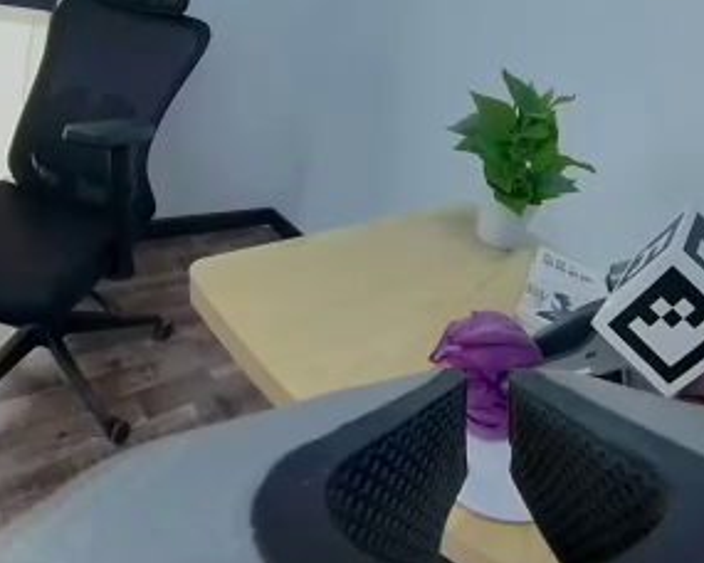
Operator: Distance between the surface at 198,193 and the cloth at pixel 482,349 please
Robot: 170.1 cm.
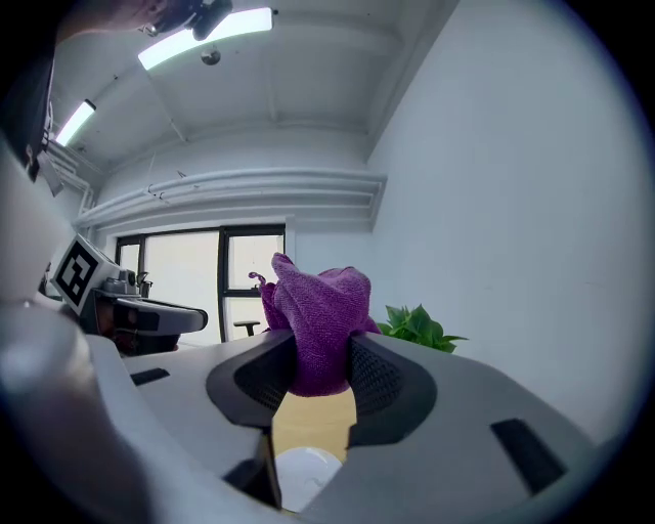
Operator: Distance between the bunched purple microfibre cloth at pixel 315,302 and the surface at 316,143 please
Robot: 232.6 cm.
